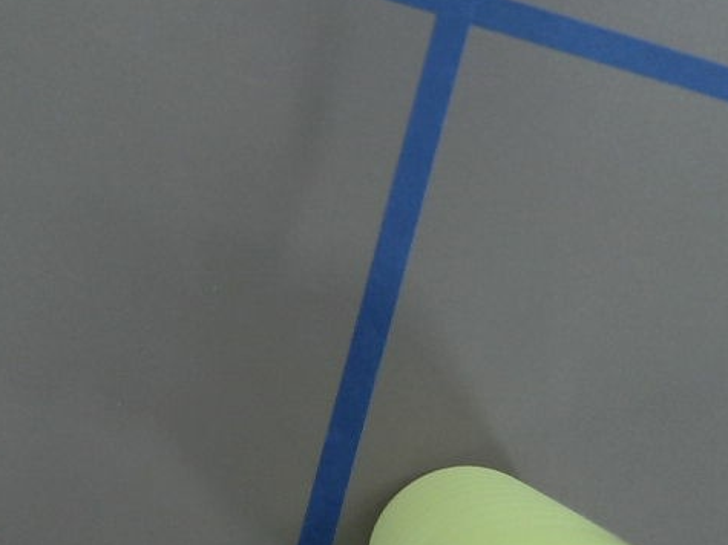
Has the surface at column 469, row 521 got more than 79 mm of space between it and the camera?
Yes.
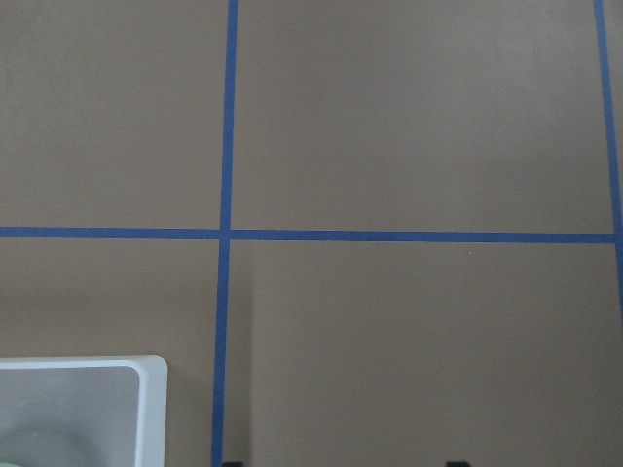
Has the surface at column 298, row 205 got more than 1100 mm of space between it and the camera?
No.
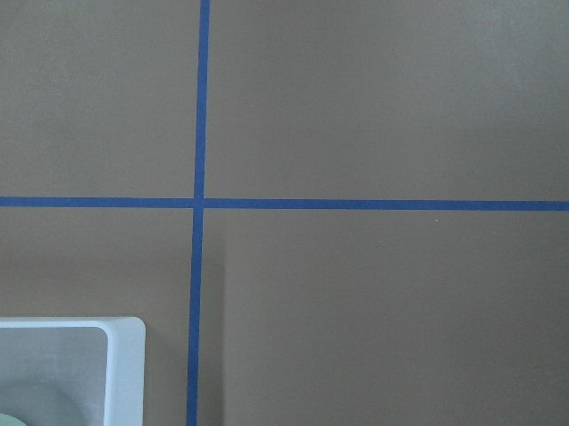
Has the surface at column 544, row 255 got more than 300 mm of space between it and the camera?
Yes.
